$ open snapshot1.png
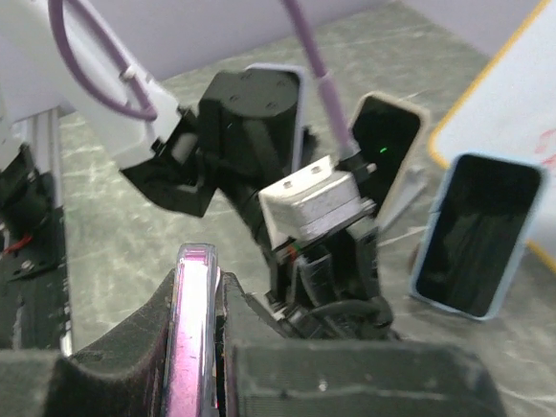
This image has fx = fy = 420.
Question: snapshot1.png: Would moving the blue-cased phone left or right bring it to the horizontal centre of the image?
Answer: left

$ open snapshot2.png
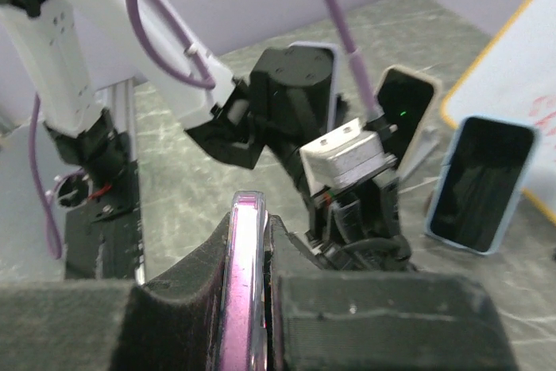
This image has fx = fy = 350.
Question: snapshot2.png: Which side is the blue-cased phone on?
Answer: right

